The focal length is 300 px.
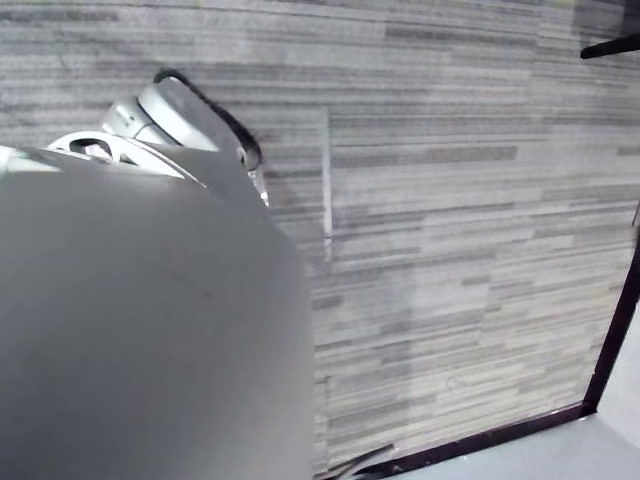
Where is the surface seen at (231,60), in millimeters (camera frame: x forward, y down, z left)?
(542, -336, 174)

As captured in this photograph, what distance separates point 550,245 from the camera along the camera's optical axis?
83.8 cm

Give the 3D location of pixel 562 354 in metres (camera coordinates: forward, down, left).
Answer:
(0.927, 0.323, -0.715)

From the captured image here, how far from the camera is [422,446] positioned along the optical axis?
2.870ft

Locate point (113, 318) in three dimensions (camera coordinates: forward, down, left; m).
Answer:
(0.084, 0.019, 0.060)

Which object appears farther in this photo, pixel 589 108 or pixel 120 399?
pixel 589 108

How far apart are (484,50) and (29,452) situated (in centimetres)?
84.8

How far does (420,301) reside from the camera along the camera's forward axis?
76.6 cm

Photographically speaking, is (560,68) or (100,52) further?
(560,68)

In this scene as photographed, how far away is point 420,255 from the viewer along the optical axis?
2.400ft

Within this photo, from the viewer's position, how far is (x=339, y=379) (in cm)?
77.2

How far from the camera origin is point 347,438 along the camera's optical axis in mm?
816

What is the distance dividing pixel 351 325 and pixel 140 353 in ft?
2.239

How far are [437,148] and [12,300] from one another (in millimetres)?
728

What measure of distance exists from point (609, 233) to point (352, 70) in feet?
2.888

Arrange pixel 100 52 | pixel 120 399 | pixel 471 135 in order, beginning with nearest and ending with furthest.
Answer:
pixel 120 399
pixel 100 52
pixel 471 135

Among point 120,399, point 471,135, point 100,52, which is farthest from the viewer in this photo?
point 471,135

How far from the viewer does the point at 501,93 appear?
2.248 feet

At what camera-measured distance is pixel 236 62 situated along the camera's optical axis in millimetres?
544

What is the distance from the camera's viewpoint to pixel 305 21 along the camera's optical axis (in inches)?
21.92

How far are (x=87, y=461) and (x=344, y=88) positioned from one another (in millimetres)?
650

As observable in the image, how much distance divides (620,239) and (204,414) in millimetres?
1219
